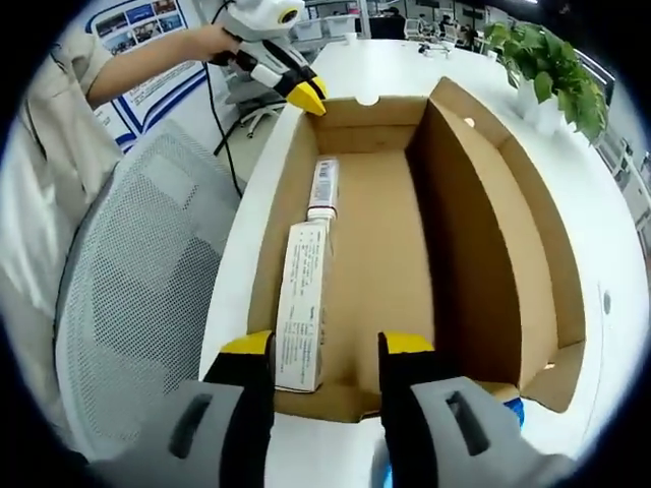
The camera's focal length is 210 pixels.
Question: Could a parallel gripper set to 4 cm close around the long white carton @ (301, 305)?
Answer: Yes

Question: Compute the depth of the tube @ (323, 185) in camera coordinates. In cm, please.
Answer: 22.3

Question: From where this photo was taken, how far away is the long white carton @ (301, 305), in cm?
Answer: 12.9

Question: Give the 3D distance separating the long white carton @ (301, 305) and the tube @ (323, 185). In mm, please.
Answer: 137

